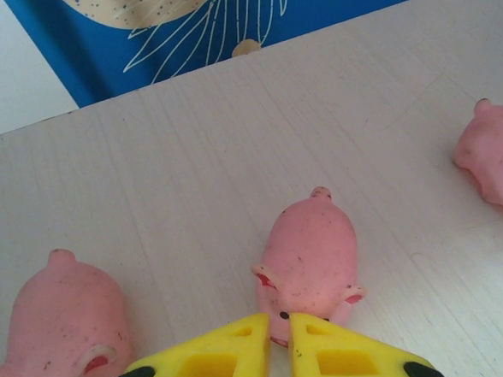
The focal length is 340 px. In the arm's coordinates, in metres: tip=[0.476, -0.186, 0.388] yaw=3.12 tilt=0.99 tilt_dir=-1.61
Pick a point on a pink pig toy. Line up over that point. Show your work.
Pink pig toy: at (304, 273)
Going straight down, the gripper lands at: (279, 331)
Gap right in the image ~ 0.008 m
Gap up in the image ~ 0.014 m
Image right, in the arm's axes = (cos(yaw), sin(yaw)) = (cos(3.12), sin(3.12)) = (-1.000, 0.022)
Image up, in the arm's axes = (-sin(yaw), cos(yaw)) = (-0.022, -1.000)
Move = gap right * image right + gap up * image up = 0.008 * (-1.000, 0.022) + 0.014 * (-0.022, -1.000) = (-0.008, -0.014) m
Target = tip + move = (0.476, -0.186) + (-0.008, -0.014) = (0.468, -0.200) m
Distance to move = sqrt((-0.008)**2 + (-0.014)**2) = 0.016 m
Already lined up (within 0.02 m)? 0.016 < 0.02, so yes
